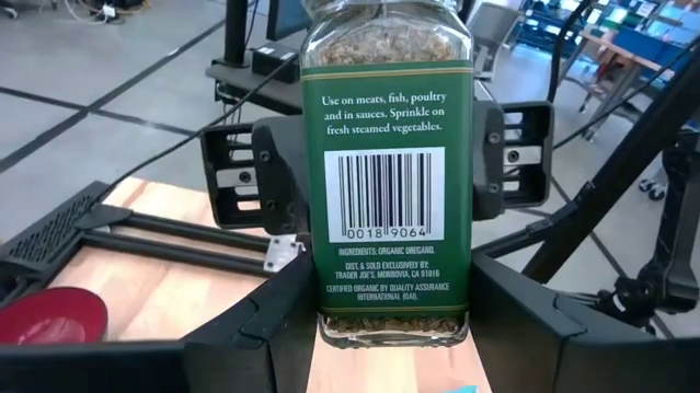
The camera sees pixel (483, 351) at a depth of nine centimetres.
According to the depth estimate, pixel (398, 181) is nine centimetres from the camera.
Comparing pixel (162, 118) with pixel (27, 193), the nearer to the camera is pixel (27, 193).
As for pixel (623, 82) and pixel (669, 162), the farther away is pixel (623, 82).
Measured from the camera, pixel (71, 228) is fifty-four centimetres away.
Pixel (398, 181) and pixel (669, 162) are seventy-nine centimetres apart.
